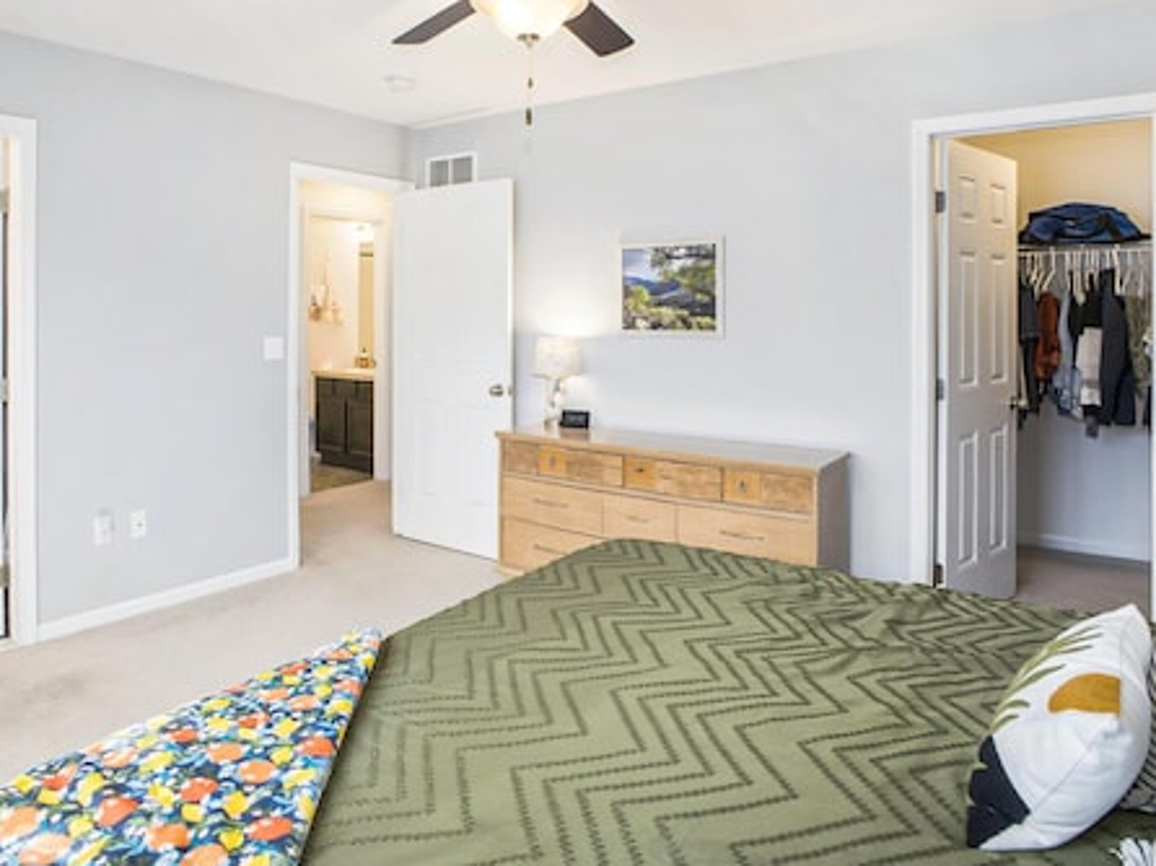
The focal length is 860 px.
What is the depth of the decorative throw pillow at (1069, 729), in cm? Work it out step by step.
Edge pixels: (1128, 604), (1022, 851)
Physical size ≈ 35.0 cm
Size in the image = √((1128 - 1022)² + (851 - 604)²) = 269 px
Distance = focal length × physical size / size in the image = 860 × 35.0 / 269 = 111.9 cm
